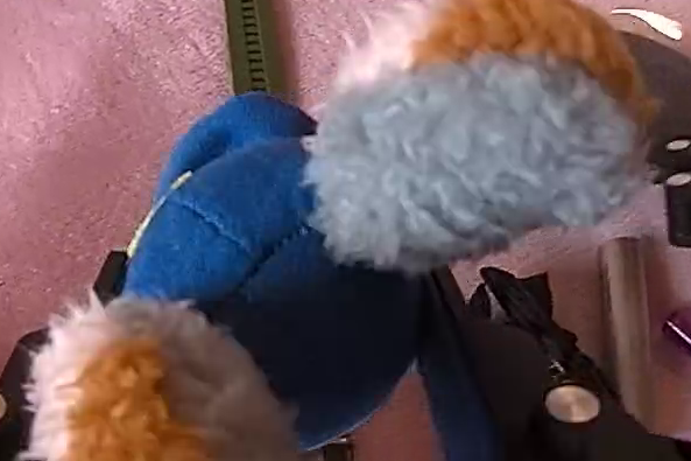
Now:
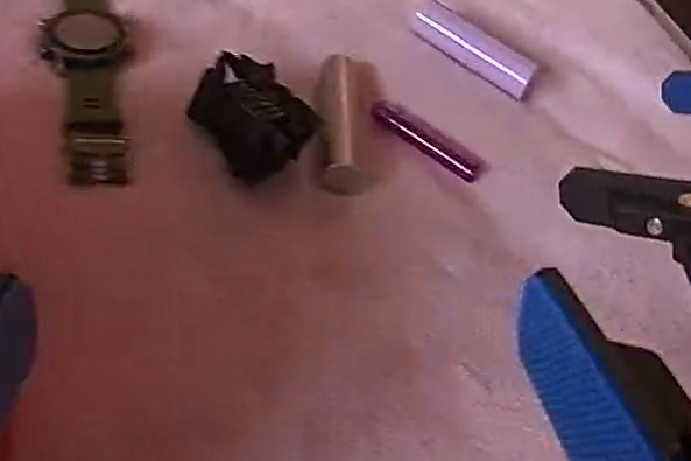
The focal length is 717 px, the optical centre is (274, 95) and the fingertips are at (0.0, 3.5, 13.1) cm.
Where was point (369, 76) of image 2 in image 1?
[659, 265]
